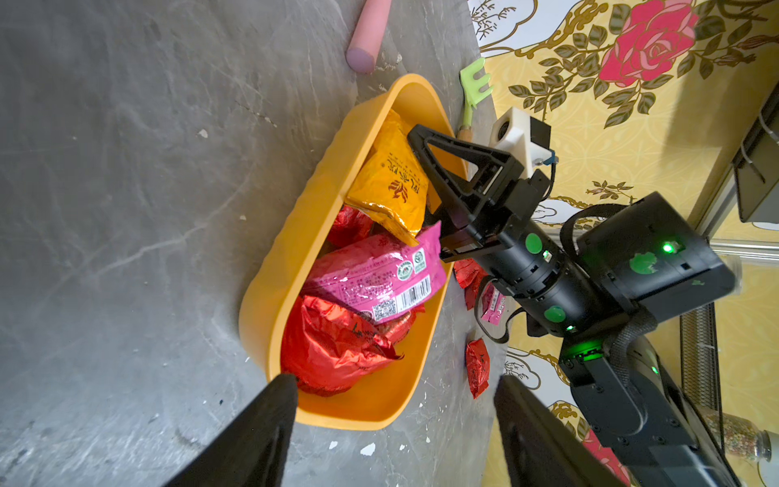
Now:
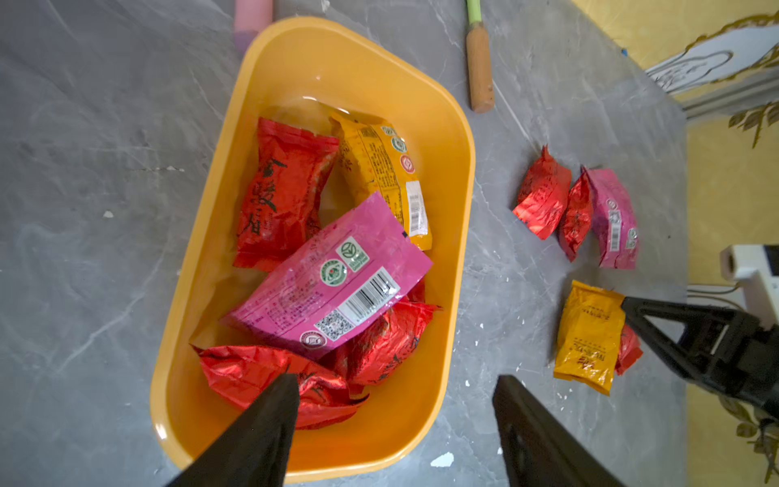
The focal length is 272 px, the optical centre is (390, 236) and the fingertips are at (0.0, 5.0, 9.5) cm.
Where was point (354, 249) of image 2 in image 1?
[421, 258]
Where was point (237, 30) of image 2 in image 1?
[359, 46]
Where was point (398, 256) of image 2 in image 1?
[436, 270]
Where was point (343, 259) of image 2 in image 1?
[413, 262]
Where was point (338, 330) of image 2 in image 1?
[385, 313]
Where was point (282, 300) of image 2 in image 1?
[360, 282]
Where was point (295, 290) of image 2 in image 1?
[371, 276]
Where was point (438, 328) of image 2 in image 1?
[419, 329]
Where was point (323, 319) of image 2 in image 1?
[382, 303]
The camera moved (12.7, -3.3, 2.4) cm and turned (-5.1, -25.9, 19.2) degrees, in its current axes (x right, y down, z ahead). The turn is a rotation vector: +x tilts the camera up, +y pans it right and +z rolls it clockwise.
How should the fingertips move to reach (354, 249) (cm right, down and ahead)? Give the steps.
Same point in image 1: (421, 258)
Lens distortion: small
Without the rotation = (421, 258) rotated by (5.1, 25.9, -19.2) degrees = (562, 199)
Disparity in x = 562 - 354 = 208 px
Pixels from centre = 562 - 390 = 172 px
Depth = (focal length * move right - pixels from centre * move ahead) / disparity = (272 * 12.7 - 172 * 2.4) / 208 = (3454.4 - 412.8) / 208 = 3041.6 / 208 = 14.6 cm
Right of the camera = (x - centre x) * depth / focal length = (354 - 390) * 14.6 / 272 = -1.9 cm
Down from the camera = (y - centre y) * depth / focal length = (249 - 236) * 14.6 / 272 = 0.7 cm
From the fingertips = (right, down, depth) - fingertips = (-1.9, 0.7, 14.6) - (0.0, 5.0, 9.5) = (-1.9, -4.3, 5.1) cm
Between the fingers? no
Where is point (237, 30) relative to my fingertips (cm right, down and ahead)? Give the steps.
Same point in image 1: (359, 46)
Lens distortion: small
Without the rotation = (359, 46) rotated by (5.1, 25.9, -19.2) degrees = (414, 10)
Disparity in x = 414 - 237 = 177 px
Pixels from centre = 414 - 390 = 24 px
Depth = (focal length * move right - pixels from centre * move ahead) / disparity = (272 * 12.7 - 24 * 2.4) / 177 = (3454.4 - 57.6) / 177 = 3396.8 / 177 = 19.2 cm
Right of the camera ~ -10.9 cm
Down from the camera ~ -13.7 cm
From the fingertips = (right, down, depth) - fingertips = (-10.9, -13.7, 19.2) - (0.0, 5.0, 9.5) = (-10.9, -18.7, 9.7) cm
Between the fingers? no
